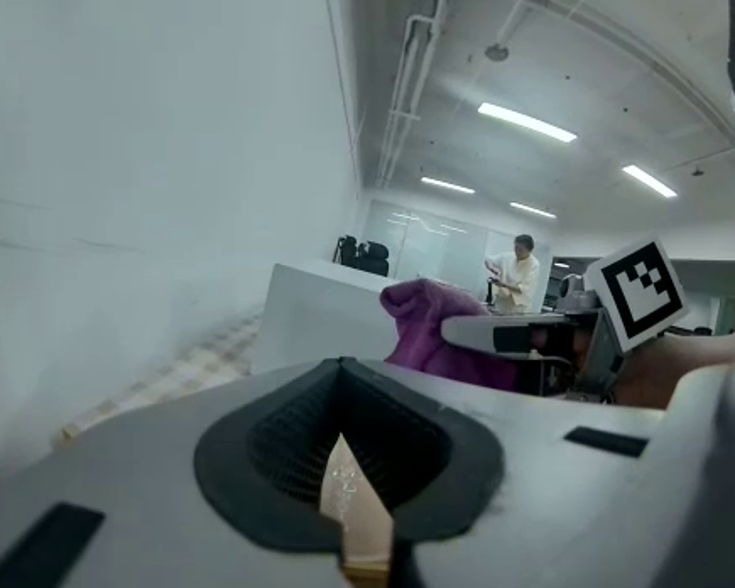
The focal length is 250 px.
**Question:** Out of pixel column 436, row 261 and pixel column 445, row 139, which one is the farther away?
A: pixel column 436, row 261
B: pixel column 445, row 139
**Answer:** A

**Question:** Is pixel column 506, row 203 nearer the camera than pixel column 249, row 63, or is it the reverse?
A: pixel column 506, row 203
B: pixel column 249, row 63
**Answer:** B

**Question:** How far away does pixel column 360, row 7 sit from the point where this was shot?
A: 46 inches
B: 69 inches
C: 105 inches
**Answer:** A

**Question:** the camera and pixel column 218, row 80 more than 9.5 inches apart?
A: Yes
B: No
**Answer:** A

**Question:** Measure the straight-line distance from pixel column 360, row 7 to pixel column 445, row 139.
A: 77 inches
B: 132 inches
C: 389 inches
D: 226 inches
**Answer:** B

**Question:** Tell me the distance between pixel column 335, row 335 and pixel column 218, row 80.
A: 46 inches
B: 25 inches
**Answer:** B

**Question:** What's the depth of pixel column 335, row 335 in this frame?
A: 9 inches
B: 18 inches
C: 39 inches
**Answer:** B

